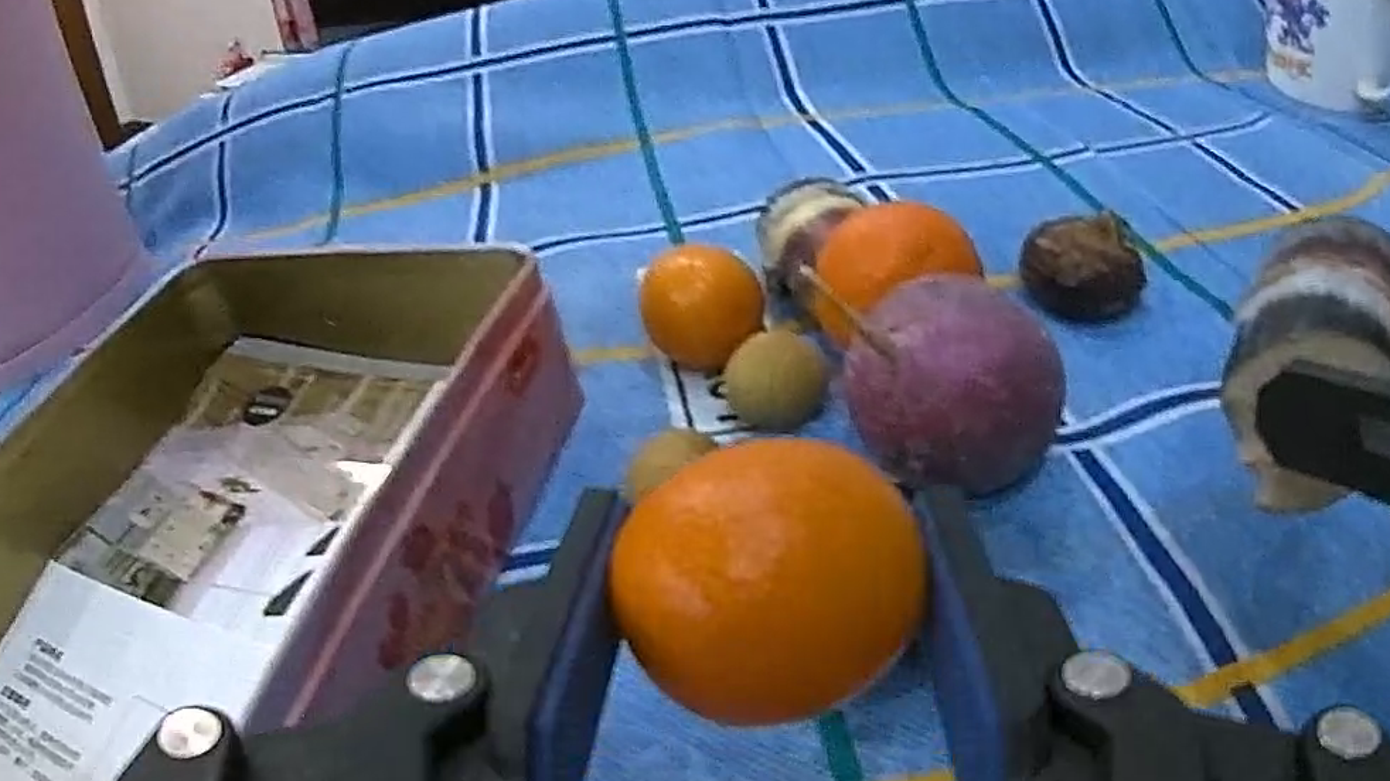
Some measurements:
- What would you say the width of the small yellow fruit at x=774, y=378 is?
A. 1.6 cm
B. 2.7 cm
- B.
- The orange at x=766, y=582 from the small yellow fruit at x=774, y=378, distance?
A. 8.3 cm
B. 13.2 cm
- B.
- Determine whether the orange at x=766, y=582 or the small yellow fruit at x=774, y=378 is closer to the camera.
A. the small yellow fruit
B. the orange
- B.
